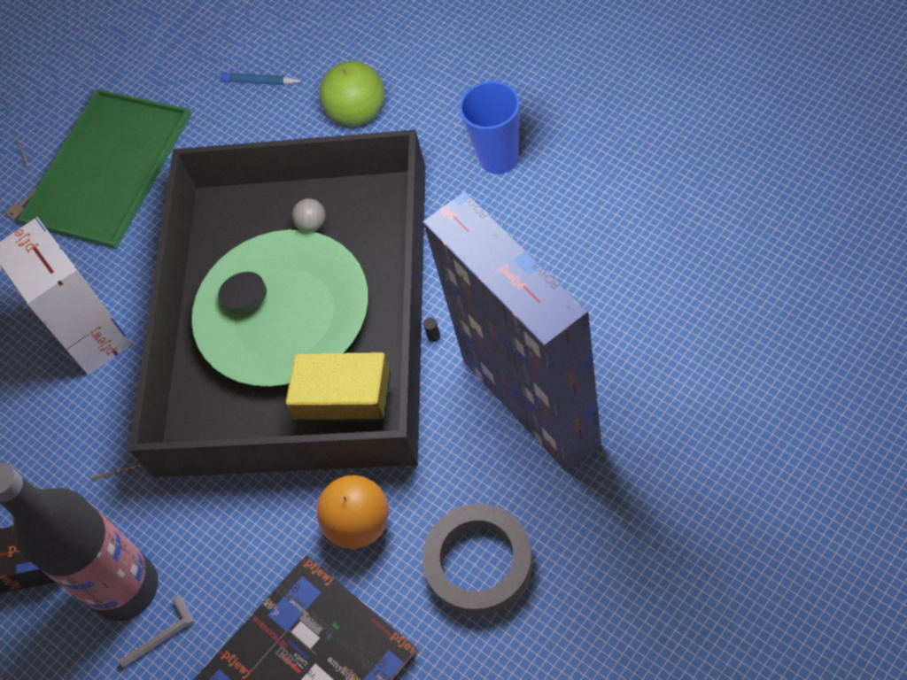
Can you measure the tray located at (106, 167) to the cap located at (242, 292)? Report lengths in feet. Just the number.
1.0

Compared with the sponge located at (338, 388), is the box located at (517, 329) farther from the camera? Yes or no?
No

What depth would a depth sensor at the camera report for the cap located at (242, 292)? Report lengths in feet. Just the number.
4.9

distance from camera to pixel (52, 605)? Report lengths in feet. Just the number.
4.5

